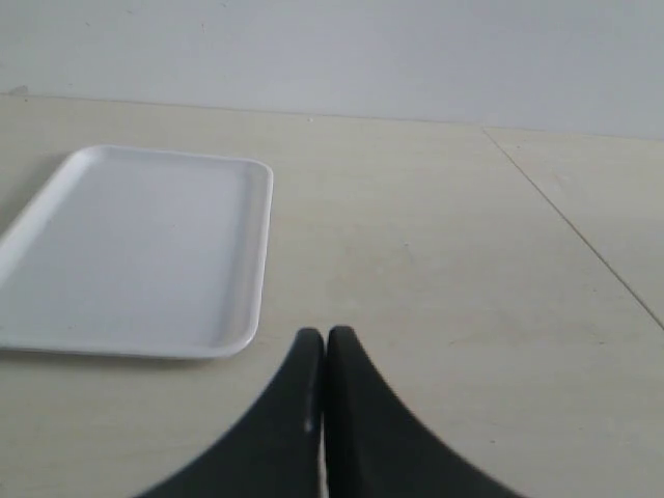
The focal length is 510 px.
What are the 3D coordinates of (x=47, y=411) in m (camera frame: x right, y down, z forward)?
(-0.154, 0.100, 0.282)

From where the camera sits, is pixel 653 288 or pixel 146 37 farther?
pixel 146 37

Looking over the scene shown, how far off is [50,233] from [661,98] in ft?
2.56

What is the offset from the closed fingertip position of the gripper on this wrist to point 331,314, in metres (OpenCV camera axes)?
(0.002, 0.031, 0.250)

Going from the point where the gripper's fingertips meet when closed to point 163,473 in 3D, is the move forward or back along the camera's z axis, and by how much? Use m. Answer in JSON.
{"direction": "forward", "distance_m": 0.142}

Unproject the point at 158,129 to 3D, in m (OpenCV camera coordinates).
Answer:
(-0.189, -0.109, 0.566)

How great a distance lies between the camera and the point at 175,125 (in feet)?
1.90

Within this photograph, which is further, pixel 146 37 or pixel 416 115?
pixel 416 115

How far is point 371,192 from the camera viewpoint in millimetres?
519

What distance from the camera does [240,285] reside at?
38.1cm

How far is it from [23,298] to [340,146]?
360 mm

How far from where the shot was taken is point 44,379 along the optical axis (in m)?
0.30

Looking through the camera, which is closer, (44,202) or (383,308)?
(383,308)

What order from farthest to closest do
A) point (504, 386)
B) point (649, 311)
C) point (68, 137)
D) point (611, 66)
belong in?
point (611, 66) > point (68, 137) > point (649, 311) > point (504, 386)

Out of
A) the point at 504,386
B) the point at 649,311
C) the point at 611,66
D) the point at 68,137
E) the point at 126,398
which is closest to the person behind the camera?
the point at 126,398

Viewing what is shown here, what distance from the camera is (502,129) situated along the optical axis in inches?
28.01

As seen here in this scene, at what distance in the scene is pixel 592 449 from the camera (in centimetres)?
30.8

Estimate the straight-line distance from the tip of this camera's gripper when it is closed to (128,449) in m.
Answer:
0.20

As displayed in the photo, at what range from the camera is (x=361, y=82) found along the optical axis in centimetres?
65.8

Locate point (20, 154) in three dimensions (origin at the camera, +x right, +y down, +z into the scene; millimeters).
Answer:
(-290, -69, 484)

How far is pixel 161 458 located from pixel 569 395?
0.837 feet

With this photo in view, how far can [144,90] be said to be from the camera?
0.63 m

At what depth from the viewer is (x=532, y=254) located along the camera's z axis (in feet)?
1.54

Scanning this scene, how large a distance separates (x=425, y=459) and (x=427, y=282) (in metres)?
0.35

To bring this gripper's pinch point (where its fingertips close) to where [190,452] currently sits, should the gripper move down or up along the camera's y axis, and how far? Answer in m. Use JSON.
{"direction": "down", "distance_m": 0.088}

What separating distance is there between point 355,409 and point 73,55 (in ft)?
2.08

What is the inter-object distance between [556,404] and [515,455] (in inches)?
2.18
